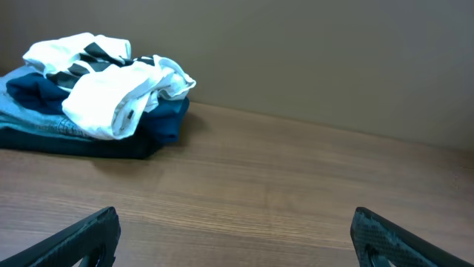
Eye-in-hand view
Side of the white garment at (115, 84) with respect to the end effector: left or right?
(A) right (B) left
B
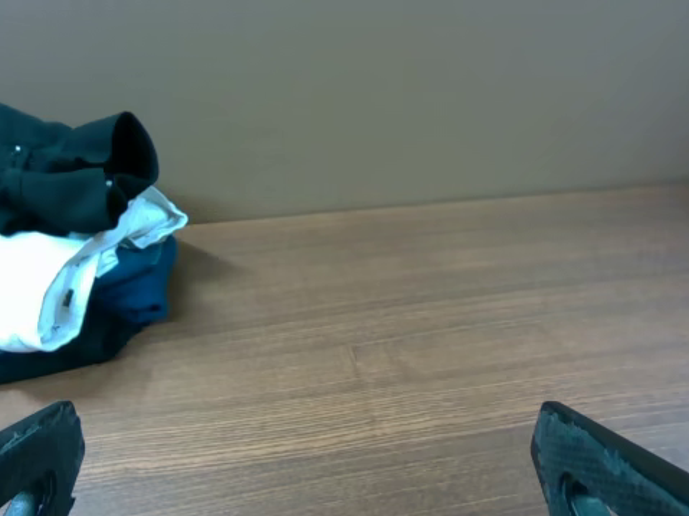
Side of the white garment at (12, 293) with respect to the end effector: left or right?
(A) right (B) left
B
